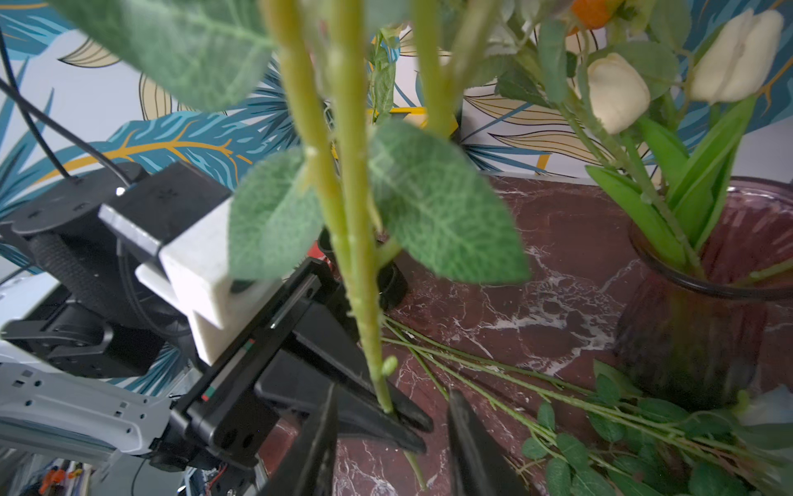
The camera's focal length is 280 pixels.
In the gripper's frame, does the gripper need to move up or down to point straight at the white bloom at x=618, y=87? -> The gripper should go up.
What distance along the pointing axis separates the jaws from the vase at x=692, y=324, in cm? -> 11.3 cm or so.
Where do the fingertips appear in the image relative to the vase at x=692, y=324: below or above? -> The fingertips appear below the vase at x=692, y=324 in the image.
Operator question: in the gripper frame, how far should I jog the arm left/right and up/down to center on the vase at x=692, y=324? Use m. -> It's 0.243 m to the right and 0.067 m down.
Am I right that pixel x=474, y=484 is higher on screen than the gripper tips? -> No.
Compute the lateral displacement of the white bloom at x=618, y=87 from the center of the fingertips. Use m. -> Best guess: 0.140 m to the right.
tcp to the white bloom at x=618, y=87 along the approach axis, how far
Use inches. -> Roughly 5.2 in ahead of the tips.
